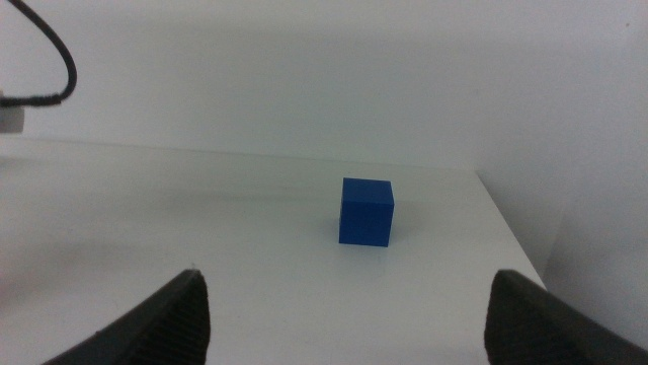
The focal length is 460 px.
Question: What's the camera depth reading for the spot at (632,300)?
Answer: 52.4cm

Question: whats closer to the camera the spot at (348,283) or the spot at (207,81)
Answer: The spot at (348,283)

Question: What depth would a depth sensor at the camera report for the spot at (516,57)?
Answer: 58.7cm

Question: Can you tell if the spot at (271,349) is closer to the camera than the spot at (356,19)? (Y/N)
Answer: Y

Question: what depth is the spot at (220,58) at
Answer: 59.8cm

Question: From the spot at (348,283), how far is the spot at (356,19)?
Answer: 33.3cm

